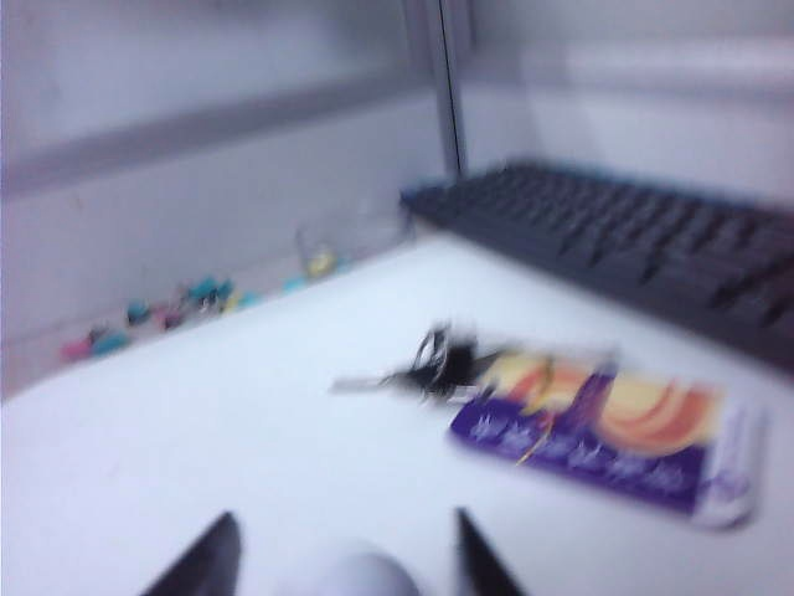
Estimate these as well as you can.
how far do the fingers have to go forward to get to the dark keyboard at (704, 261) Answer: 20.4 cm
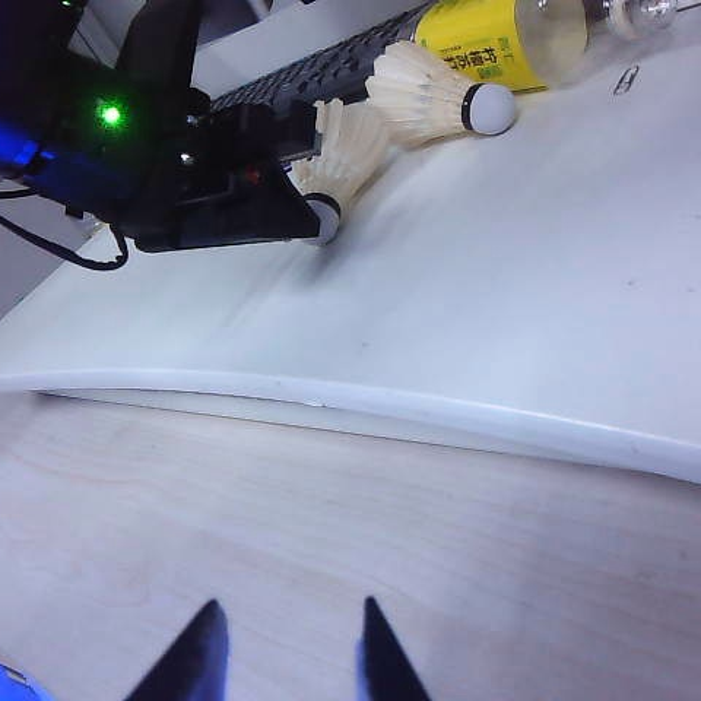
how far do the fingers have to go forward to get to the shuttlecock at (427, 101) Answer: 34.0 cm
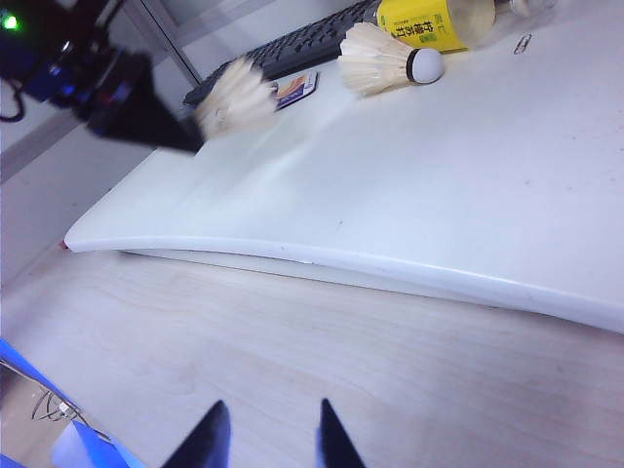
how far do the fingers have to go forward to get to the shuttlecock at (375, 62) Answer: 34.0 cm
